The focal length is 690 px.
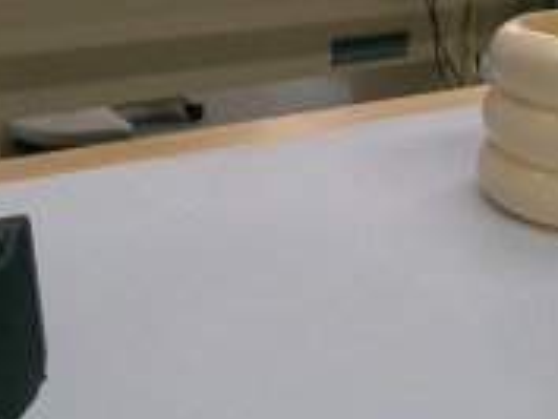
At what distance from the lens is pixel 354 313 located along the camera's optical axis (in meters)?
0.301

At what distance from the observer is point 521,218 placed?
14.71 inches

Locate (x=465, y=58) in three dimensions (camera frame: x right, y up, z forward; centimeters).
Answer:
(48.3, 39.3, 175.9)

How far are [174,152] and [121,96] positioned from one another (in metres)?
1.045

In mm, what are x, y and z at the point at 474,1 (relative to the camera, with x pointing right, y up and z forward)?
(491, 523, 1698)

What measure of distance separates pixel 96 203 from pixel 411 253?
0.187 meters

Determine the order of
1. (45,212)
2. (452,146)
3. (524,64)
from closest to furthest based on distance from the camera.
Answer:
(524,64)
(45,212)
(452,146)

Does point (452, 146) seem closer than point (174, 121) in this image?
Yes

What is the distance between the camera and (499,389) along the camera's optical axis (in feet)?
0.836

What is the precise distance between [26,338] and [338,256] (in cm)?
26.4

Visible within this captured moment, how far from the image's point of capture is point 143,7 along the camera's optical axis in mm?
1433

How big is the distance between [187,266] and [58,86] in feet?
4.002

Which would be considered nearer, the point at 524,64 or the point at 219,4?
the point at 524,64

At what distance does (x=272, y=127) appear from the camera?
0.557m

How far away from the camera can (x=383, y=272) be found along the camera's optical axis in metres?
0.330

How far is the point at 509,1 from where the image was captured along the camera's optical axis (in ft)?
5.686

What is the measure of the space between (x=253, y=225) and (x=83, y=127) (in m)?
1.670

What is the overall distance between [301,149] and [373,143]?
0.053 metres

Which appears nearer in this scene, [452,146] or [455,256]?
[455,256]

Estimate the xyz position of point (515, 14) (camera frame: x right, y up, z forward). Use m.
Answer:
(0.615, 0.509, 1.756)

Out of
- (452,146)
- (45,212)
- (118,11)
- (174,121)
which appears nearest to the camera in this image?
(45,212)

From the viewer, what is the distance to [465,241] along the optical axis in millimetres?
355

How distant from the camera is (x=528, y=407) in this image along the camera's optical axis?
9.67 inches
